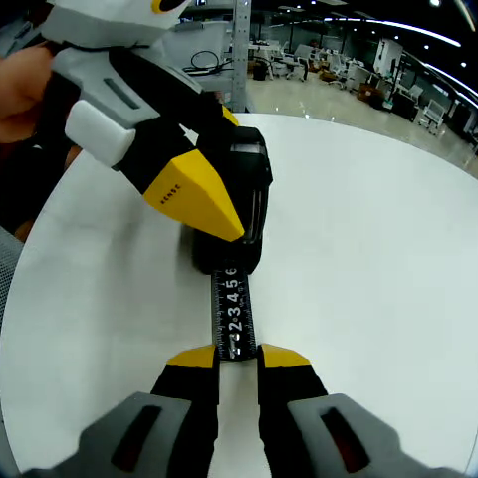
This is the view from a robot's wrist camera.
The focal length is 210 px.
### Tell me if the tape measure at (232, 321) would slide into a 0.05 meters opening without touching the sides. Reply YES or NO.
YES

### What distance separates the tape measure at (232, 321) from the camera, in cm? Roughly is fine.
12 centimeters

